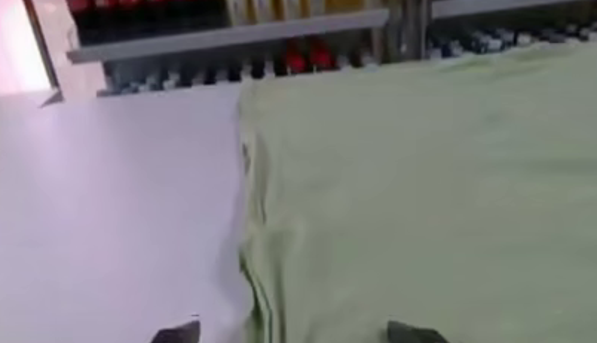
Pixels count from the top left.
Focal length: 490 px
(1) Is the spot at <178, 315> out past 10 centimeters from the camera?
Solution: Yes
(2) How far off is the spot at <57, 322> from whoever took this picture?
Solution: The depth is 26.1 centimeters.
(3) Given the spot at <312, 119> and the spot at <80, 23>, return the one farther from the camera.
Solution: The spot at <80, 23> is the farther one.
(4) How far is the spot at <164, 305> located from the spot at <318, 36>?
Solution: Around 141.0 centimeters.
